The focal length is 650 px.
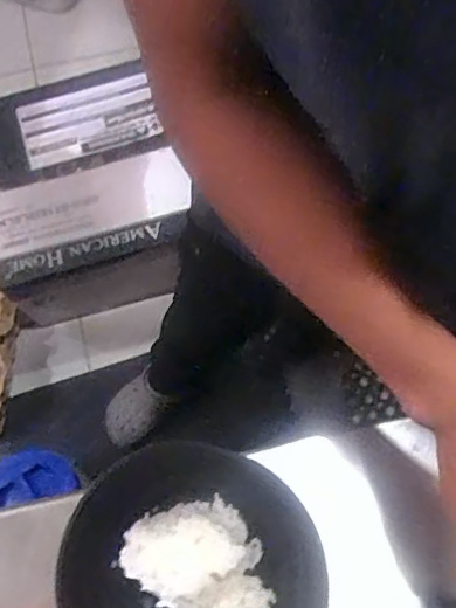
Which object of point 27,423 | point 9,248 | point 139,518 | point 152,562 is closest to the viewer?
point 152,562

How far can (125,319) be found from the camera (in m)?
1.332

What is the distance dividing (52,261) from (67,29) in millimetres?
685

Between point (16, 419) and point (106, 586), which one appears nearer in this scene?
point (106, 586)

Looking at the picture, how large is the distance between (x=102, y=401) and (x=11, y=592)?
2.567ft

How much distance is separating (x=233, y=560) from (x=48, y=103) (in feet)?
3.338

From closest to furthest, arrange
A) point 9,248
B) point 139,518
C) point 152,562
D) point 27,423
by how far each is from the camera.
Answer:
point 152,562, point 139,518, point 9,248, point 27,423

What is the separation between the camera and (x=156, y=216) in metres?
1.137

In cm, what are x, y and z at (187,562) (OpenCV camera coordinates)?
(-2.7, 17.5, 42.8)

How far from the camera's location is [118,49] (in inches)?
59.15

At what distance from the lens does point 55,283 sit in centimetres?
112.1

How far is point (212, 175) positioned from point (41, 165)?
34.63 inches

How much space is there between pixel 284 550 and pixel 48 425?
2.934 ft

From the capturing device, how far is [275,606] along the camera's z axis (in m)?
0.446

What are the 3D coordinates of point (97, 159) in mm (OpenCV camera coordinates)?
(-233, -255, 1182)

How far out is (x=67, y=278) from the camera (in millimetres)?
1115

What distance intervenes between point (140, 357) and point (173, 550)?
34.24 inches

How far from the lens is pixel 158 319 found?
4.319ft

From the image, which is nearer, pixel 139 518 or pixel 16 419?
pixel 139 518

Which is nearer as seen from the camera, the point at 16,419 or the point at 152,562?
the point at 152,562

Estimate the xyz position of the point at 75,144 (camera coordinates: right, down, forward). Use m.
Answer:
(-0.277, -0.286, 1.200)

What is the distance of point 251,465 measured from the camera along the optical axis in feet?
1.675

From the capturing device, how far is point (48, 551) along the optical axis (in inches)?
19.82
